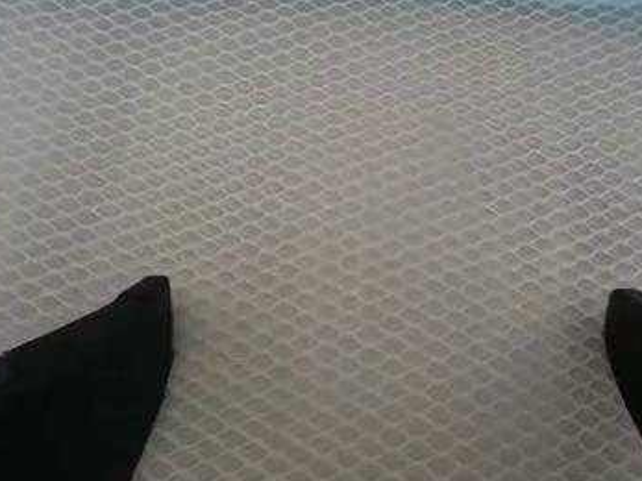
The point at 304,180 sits 12.9 cm from the camera.
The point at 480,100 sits 13.5 cm from the camera.
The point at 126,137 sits 13.3 cm from the camera.
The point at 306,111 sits 13.5 cm from the camera.
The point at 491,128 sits 13.3 cm from the camera.
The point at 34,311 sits 12.1 cm from the camera.
